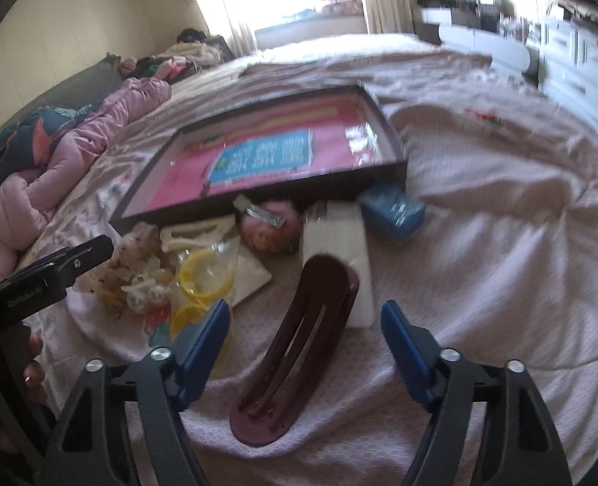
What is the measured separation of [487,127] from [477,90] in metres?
0.177

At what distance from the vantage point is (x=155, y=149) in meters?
0.430

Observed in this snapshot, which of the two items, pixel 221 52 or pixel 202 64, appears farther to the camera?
pixel 221 52

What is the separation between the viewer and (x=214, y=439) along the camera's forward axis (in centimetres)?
9.4

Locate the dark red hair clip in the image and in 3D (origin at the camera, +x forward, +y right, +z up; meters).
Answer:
(300, 339), at (0.124, 0.000, -0.050)

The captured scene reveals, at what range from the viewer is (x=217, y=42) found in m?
1.872

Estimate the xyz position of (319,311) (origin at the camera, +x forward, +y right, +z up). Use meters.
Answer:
(0.123, 0.010, -0.034)

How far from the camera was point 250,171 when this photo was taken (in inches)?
10.32

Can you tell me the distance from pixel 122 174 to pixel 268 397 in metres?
0.493

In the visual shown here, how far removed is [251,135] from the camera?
1.086 ft

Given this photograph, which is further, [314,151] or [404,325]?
[314,151]

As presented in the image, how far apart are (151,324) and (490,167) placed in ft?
1.064

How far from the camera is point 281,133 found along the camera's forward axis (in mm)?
310

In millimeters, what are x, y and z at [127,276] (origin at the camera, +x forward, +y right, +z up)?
(171, -142, -28)

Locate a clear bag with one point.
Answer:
(201, 278)

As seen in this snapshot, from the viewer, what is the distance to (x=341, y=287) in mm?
115

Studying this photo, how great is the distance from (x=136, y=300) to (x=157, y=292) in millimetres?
23

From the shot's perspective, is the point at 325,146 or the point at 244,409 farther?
the point at 325,146

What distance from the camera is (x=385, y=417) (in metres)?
0.090
